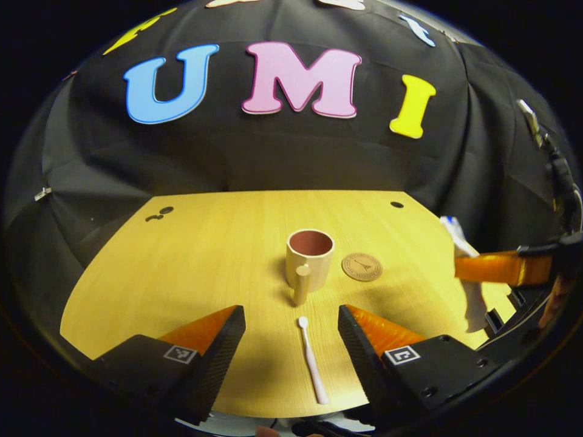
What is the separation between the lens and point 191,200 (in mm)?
624

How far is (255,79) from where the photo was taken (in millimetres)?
422

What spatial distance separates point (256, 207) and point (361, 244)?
0.331 meters

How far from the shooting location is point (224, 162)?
0.596 meters

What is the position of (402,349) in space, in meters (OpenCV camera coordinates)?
(0.055, 0.073, 0.063)

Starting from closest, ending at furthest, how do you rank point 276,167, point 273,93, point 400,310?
point 400,310 → point 273,93 → point 276,167

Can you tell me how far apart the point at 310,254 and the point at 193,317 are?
24.6 centimetres

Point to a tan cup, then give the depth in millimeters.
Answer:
[310, 258], 269 millimeters

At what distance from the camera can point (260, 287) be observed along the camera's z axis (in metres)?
0.328

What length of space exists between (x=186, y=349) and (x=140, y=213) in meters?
0.678

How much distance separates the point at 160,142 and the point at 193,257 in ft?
1.478

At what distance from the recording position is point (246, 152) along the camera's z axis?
1.924 ft

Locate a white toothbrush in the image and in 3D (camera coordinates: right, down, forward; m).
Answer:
[313, 360], at (0.029, 0.219, 0.196)

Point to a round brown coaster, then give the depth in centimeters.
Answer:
(361, 266), 37.8 centimeters

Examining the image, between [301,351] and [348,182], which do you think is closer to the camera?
[301,351]

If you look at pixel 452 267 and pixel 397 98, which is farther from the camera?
pixel 397 98

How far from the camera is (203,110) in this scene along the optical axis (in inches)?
18.02

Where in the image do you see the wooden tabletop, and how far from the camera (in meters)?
[197,266], 0.358 meters

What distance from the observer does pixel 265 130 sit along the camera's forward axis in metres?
0.545

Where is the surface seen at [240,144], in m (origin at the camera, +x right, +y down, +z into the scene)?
(-0.161, -0.269, 0.563)

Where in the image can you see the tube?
(475,301)

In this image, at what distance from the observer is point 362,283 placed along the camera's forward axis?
1.113 feet
